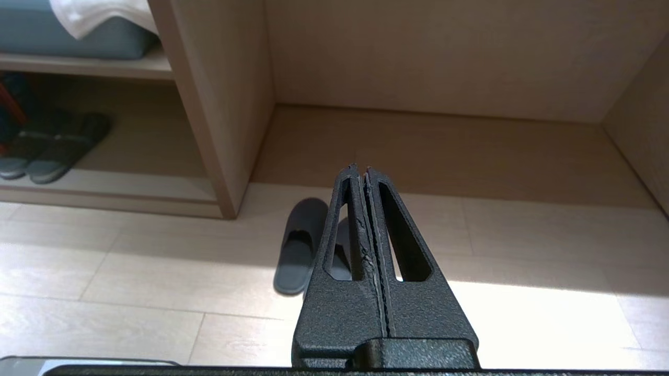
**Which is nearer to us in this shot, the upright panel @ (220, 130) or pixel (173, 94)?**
upright panel @ (220, 130)

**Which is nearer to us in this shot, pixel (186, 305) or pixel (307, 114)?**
pixel (186, 305)

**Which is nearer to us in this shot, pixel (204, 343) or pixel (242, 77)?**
pixel (204, 343)

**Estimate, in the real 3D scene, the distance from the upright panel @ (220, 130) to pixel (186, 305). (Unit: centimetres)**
39.4

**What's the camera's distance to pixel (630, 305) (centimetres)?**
74.8

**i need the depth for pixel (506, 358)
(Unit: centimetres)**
67.6

